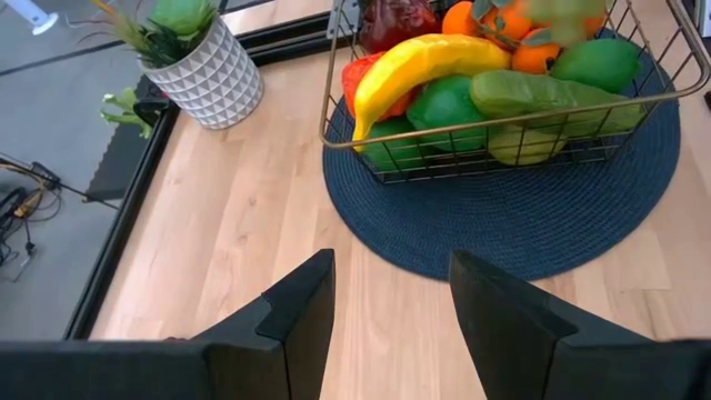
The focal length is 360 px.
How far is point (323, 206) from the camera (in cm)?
43.6
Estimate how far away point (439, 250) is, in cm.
36.2
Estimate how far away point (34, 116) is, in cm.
267.9
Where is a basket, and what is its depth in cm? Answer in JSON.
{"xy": [418, 162], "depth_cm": 35.5}
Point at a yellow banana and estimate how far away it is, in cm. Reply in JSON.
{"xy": [433, 56], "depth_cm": 28.8}
